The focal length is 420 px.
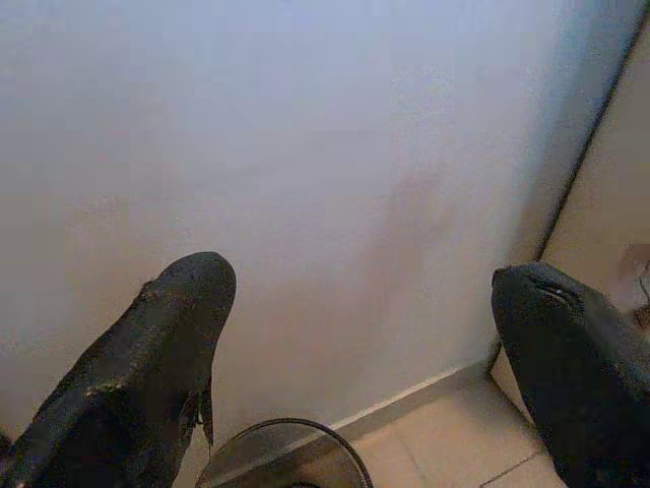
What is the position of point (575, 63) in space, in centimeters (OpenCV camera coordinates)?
(26.8, -19.9, 44.7)

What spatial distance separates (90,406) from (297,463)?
31.75 inches

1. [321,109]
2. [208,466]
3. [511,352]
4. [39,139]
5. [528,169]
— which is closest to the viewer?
[511,352]

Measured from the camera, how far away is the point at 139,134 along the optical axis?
0.301 metres

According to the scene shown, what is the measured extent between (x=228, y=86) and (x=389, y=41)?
0.448ft

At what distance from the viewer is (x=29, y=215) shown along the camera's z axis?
30.5 cm

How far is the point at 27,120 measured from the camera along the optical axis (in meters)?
0.268

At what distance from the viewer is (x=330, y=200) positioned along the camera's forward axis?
1.381 feet

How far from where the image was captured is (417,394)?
0.842m

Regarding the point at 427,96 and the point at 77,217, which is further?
the point at 427,96

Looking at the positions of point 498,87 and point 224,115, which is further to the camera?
point 498,87

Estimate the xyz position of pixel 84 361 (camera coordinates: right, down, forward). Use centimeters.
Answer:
(-3.7, 1.7, 6.3)

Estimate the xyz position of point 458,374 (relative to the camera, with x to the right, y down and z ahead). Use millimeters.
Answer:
(272, 262, 864)

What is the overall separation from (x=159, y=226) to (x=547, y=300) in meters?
0.332

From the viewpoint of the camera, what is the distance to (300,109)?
0.341 meters

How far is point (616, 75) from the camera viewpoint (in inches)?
19.31

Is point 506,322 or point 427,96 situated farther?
point 427,96

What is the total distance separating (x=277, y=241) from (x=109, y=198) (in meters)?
0.159

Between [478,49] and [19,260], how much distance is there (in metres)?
0.427

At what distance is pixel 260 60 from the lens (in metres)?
0.304

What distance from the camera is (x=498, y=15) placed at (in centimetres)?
36.7

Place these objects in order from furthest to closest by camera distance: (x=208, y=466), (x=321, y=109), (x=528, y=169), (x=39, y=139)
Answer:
(x=208, y=466) → (x=528, y=169) → (x=321, y=109) → (x=39, y=139)

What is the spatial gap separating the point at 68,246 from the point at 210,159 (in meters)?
0.132
